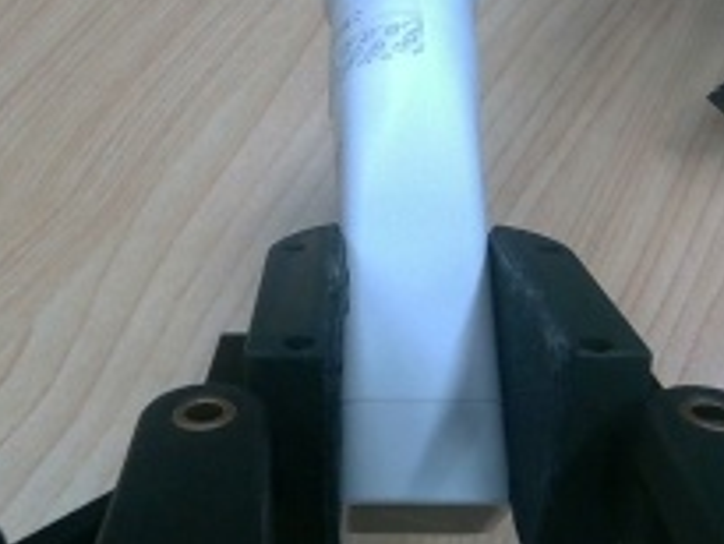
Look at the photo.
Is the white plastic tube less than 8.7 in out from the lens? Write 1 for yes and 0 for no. 1
